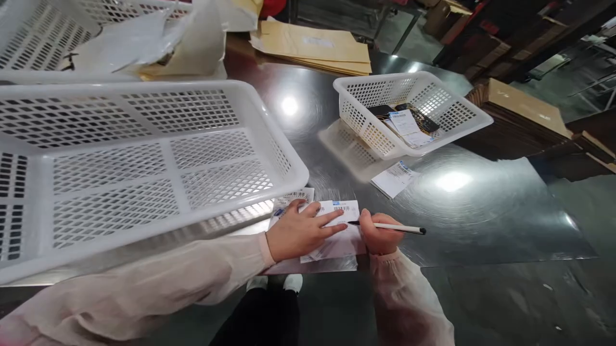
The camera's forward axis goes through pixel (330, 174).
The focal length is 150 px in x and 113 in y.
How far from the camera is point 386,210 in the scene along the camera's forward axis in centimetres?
81.6

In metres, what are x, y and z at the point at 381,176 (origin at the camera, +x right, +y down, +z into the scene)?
(0.129, 0.006, 0.387)

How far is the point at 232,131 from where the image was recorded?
357 mm

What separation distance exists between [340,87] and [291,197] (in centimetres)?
35.2

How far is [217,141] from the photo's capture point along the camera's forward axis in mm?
339

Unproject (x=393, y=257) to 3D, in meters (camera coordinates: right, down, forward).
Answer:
(0.103, 0.180, 0.250)

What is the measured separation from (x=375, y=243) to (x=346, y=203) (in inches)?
4.36

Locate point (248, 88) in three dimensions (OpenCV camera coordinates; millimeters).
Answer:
(-153, -210, 283)

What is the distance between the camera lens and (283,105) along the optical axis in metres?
3.365

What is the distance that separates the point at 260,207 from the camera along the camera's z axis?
0.297 m

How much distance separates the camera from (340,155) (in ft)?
1.739

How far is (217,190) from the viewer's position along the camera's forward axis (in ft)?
0.958

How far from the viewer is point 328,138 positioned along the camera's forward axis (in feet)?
1.747

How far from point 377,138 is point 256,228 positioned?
1.184 ft

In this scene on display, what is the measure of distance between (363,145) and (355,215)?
256 mm

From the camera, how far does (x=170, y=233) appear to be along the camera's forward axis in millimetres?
249
